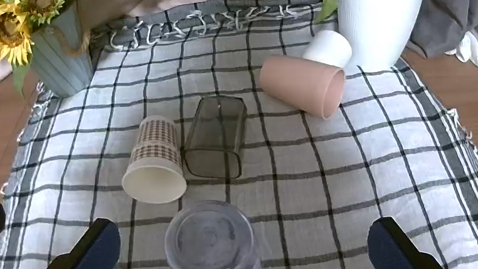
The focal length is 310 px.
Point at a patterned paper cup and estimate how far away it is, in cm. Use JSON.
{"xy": [155, 161], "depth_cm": 32.6}
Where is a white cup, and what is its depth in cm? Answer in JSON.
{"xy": [328, 47], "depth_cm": 44.1}
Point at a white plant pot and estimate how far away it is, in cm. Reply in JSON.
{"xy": [381, 22], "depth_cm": 40.6}
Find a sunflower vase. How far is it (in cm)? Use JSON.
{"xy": [61, 62], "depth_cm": 46.0}
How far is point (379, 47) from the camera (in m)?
0.449
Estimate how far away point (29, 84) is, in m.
0.584
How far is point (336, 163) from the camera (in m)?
0.380
